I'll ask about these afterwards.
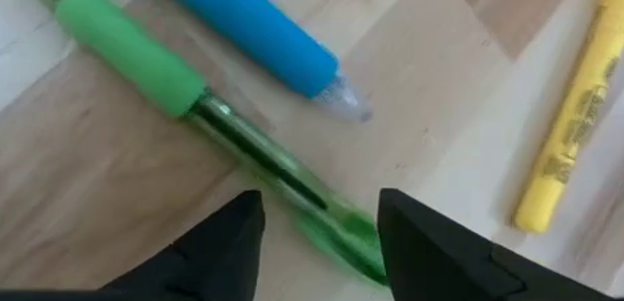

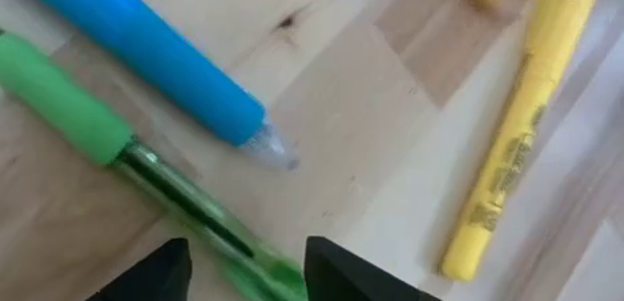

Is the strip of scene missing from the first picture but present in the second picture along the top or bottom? top
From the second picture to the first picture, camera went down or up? down
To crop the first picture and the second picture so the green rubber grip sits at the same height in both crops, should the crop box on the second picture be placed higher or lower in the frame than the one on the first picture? lower
